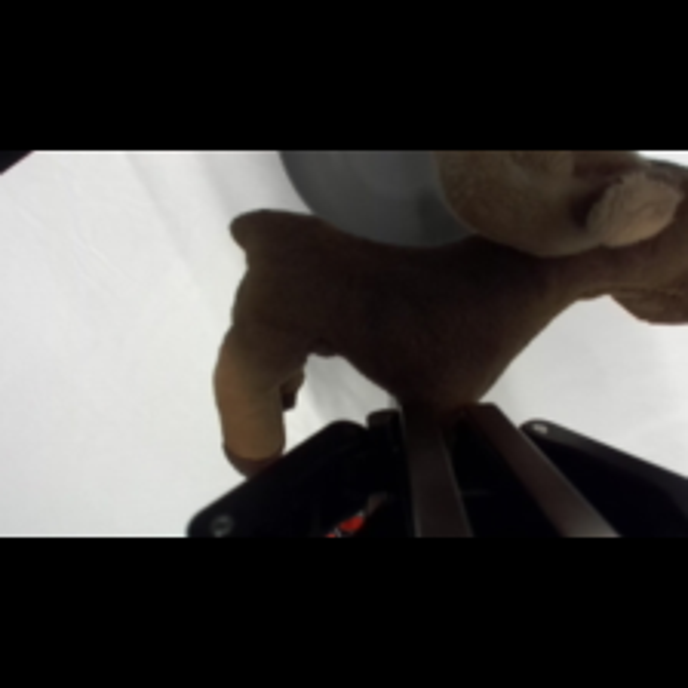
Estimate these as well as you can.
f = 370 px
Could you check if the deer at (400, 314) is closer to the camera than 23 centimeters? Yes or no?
yes
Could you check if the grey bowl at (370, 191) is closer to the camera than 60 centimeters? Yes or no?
yes
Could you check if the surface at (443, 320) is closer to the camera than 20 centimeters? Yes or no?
yes
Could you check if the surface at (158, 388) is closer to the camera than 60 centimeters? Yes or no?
yes
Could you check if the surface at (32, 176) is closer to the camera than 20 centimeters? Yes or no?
no
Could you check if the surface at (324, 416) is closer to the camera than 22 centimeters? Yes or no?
no
